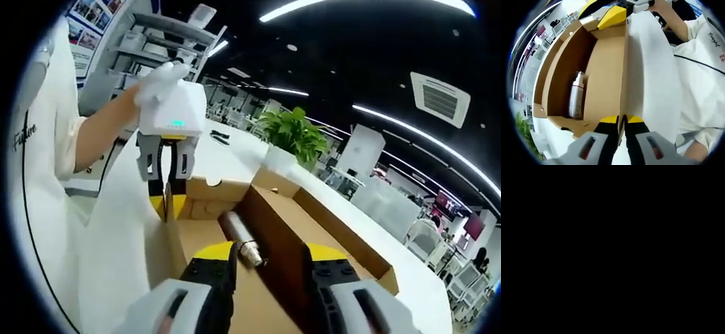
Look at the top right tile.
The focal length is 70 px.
The pale bottle near x=576, y=94 and the shoe box near x=608, y=69: which is further from the camera? The shoe box.
What depth would a depth sensor at the camera report for the spot at pixel x=592, y=38 (inches)? 8.9 in.
does the spot at pixel x=572, y=91 sit further than 2.5 in away from the lens
(Y/N) Y.
Determine whether the spot at pixel x=619, y=92 is positioned farther from the camera than the spot at pixel x=606, y=37. (Y/N) N.
Can you tell how far the spot at pixel x=669, y=85 is from the camera (inches)? 5.9 in.
What depth does the camera see the spot at pixel x=574, y=81 at (inches)? 6.7 in.
